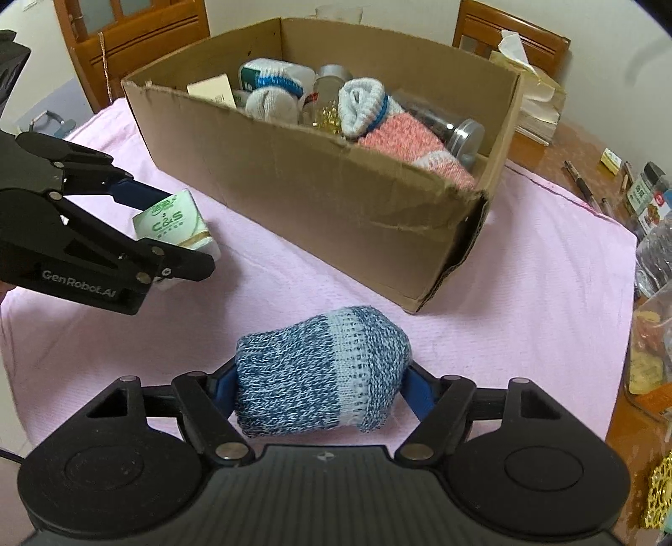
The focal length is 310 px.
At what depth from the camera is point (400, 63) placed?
9.74 inches

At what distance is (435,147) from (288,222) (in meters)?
0.107

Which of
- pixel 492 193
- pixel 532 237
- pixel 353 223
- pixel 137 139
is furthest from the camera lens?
pixel 137 139

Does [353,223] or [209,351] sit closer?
[353,223]

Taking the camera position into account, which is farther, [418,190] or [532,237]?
[532,237]

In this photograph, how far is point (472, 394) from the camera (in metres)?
0.082

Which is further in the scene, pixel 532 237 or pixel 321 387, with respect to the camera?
pixel 532 237

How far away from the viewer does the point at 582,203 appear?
0.243 m

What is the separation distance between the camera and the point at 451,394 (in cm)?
8.1

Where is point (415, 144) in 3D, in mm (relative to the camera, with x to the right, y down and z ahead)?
(57, -91, 179)

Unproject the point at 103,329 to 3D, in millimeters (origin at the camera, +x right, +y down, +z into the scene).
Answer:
(-160, 30, 182)

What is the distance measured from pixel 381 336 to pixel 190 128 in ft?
0.554

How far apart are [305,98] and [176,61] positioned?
13.3 centimetres

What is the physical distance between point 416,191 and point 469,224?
2.6 centimetres

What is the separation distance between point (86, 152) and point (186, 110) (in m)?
0.076

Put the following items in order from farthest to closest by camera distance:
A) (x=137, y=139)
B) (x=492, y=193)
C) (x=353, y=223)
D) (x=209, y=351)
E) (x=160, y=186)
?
(x=137, y=139) > (x=160, y=186) > (x=209, y=351) > (x=353, y=223) > (x=492, y=193)

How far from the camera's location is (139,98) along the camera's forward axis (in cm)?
17.6

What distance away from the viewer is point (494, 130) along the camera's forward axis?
24.2 centimetres

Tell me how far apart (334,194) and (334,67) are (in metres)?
0.198

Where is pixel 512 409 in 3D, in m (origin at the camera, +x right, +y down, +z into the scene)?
(0.050, 0.033, 0.069)

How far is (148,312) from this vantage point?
18.9 centimetres

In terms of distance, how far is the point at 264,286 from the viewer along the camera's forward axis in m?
0.200

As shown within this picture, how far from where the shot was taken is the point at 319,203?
0.503 ft
